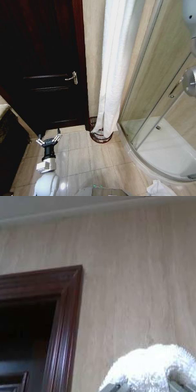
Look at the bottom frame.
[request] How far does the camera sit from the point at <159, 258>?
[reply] 613 mm
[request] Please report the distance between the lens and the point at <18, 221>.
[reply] 817 mm
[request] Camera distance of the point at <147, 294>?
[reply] 567 mm
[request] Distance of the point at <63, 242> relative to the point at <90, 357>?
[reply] 324 mm
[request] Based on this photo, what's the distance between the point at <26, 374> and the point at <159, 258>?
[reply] 456 mm
